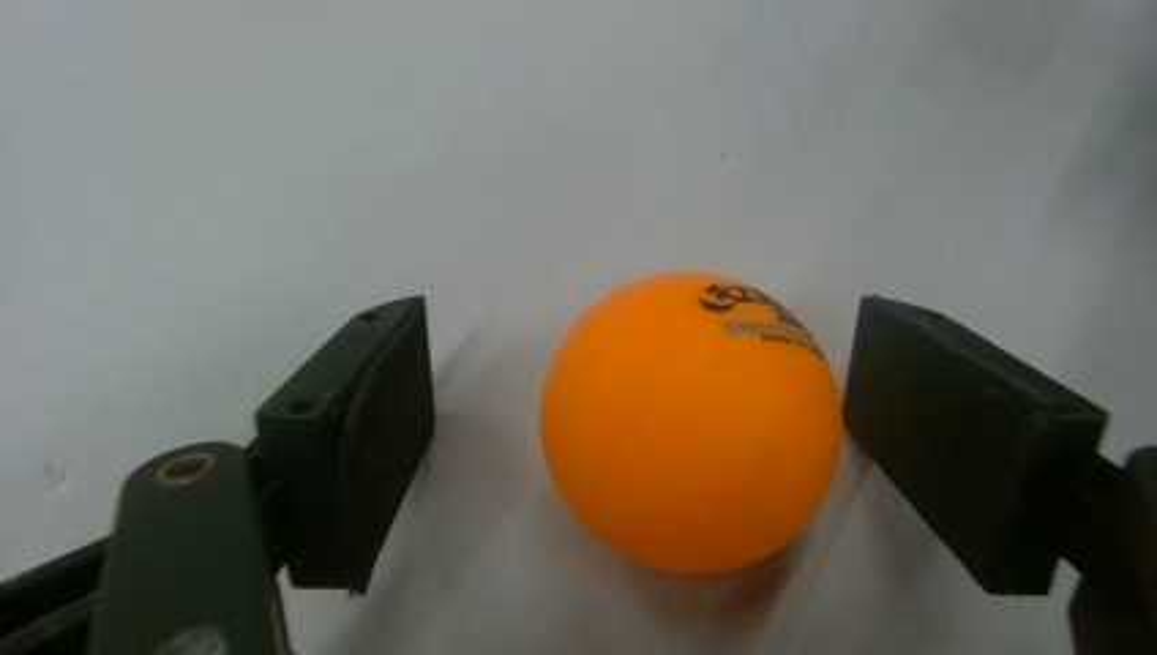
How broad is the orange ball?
3.6 centimeters.

